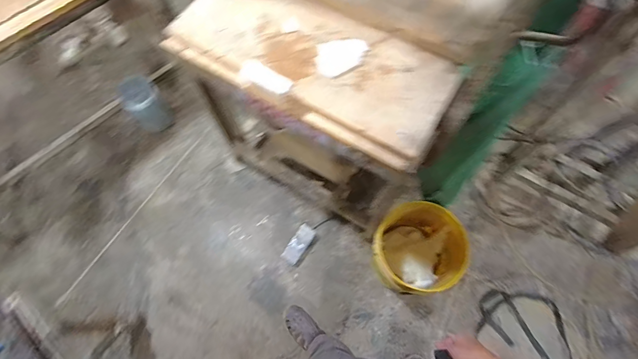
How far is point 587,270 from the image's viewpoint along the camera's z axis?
1468 mm

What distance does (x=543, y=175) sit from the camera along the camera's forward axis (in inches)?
62.11

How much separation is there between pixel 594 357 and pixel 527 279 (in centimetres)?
35.8

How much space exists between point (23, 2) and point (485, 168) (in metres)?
1.994

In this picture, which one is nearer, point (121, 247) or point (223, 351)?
point (223, 351)

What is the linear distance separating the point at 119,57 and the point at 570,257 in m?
2.787

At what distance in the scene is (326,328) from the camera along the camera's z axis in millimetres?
1415

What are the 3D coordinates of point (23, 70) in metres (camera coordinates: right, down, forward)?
(-1.744, -0.645, 1.953)

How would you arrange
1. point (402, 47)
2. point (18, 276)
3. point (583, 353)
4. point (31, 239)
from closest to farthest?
point (402, 47)
point (583, 353)
point (18, 276)
point (31, 239)

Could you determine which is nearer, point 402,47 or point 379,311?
point 402,47

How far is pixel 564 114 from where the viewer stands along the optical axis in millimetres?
1797

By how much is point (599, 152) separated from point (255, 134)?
1503mm

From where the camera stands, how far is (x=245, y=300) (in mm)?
1517

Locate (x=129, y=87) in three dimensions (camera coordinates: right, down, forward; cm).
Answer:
(-91.6, -44.5, 159.6)

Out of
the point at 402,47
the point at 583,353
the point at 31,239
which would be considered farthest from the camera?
the point at 31,239

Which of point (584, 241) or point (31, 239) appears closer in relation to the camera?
point (584, 241)

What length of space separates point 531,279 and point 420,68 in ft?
3.841

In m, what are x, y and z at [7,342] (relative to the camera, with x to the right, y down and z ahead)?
(-0.710, 0.371, 0.754)

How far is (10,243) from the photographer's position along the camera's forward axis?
1633 millimetres

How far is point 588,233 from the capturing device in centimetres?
152.4

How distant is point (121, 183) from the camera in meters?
1.749

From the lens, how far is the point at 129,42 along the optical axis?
2.136 m

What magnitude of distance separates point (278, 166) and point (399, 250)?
67.9 centimetres
